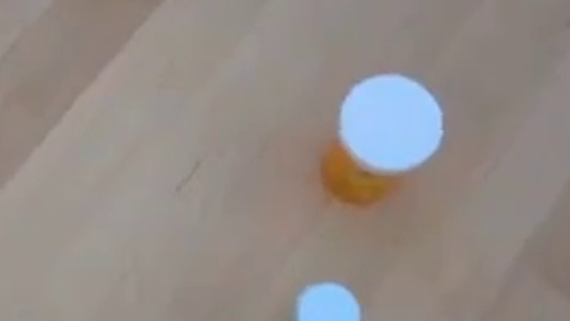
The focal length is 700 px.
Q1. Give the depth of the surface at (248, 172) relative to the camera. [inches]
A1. It's 14.7 inches away.

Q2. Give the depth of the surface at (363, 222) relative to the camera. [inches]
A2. It's 14.7 inches away.

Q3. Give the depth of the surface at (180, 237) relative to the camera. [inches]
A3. It's 14.1 inches away.

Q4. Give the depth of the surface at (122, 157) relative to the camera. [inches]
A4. It's 14.5 inches away.

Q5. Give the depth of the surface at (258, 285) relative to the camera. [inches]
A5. It's 14.0 inches away.

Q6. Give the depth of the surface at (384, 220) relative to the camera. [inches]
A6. It's 14.8 inches away.

